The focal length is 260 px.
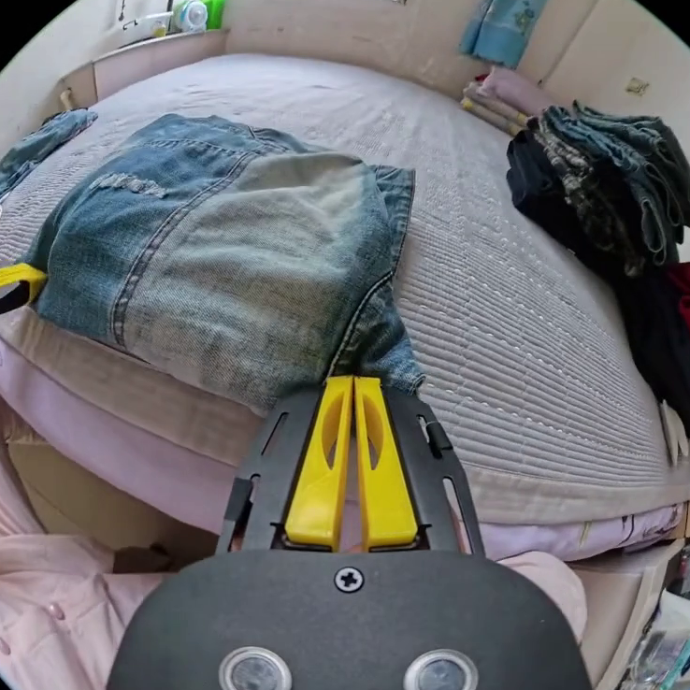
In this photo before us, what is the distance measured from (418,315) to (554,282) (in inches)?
11.23

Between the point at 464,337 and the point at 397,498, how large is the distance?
0.185m

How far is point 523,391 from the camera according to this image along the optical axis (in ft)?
0.680

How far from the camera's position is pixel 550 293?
30.3 cm

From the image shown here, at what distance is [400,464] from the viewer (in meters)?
0.073

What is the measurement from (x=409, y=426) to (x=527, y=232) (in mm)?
476

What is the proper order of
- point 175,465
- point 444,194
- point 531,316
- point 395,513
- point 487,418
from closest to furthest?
point 395,513, point 175,465, point 487,418, point 531,316, point 444,194

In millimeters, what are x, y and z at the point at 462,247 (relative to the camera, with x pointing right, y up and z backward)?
(136, 118, -284)

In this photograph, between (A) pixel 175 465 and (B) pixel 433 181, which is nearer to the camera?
(A) pixel 175 465

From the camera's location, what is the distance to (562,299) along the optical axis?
1.004ft

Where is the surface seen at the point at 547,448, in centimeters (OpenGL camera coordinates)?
(18.7, -8.9, -18.5)

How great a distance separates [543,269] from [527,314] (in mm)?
143

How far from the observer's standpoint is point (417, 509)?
2.31 inches

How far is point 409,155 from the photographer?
0.411 metres

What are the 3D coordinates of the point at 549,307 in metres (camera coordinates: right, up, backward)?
(0.266, 0.058, -0.283)

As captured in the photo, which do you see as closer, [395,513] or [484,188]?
[395,513]

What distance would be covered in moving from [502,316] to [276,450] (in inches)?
10.08

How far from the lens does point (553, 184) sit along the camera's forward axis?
1.206 feet

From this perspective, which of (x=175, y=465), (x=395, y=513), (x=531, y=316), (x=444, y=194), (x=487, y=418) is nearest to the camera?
(x=395, y=513)

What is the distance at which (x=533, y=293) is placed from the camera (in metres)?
0.285

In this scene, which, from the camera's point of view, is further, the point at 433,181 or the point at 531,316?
the point at 433,181

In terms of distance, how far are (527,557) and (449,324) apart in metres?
0.214

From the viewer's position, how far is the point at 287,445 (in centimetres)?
7.9
